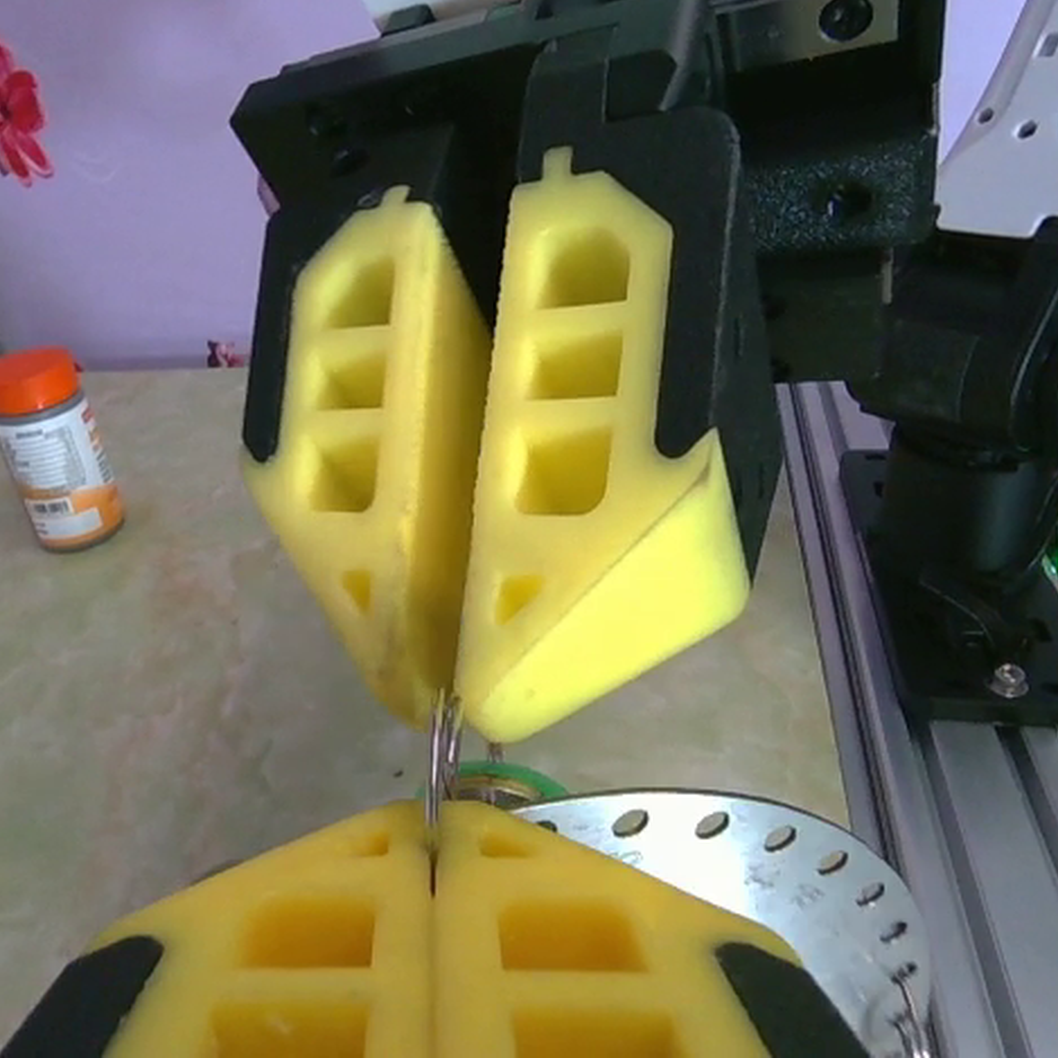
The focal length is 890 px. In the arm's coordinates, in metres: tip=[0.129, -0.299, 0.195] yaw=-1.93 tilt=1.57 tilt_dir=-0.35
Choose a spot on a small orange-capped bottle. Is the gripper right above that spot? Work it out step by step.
Small orange-capped bottle: at (41, 413)
Where the gripper would land: below the picture
Offset right in the picture: about -0.230 m
Offset up in the picture: about 0.369 m
Picture right, in the arm's axes = (cos(yaw), sin(yaw)) = (cos(-1.93), sin(-1.93)) = (-0.352, -0.936)
Picture up, in the arm's axes = (-sin(yaw), cos(yaw)) = (0.936, -0.352)
Move = offset right * picture right + offset up * picture up = -0.230 * (-0.352, -0.936) + 0.369 * (0.936, -0.352) = (0.426, 0.085) m
New position = tip + move = (0.129, -0.299) + (0.426, 0.085) = (0.555, -0.214) m
Distance to move = sqrt(0.426^2 + 0.085^2) = 0.434 m
Lined up (within 0.02 m)? 0.434 >= 0.02, so no
